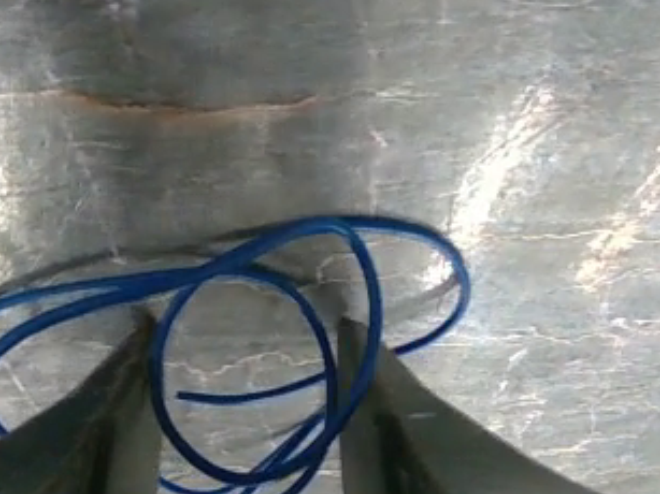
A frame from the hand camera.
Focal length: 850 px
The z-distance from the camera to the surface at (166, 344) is 14.8 centimetres.
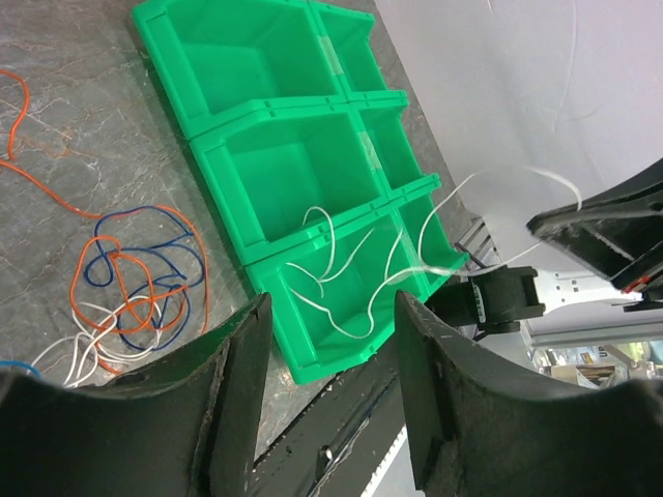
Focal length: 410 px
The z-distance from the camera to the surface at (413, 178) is 60.3 centimetres.
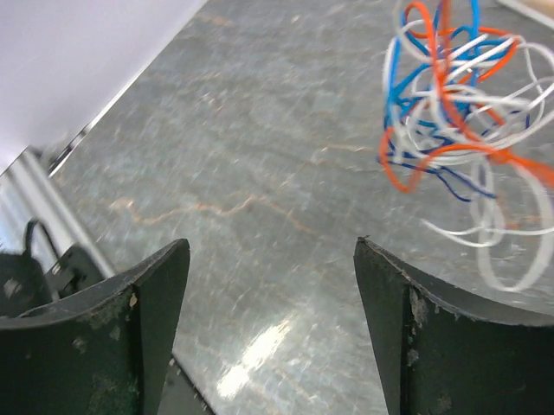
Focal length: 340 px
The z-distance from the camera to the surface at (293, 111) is 38.0 centimetres.
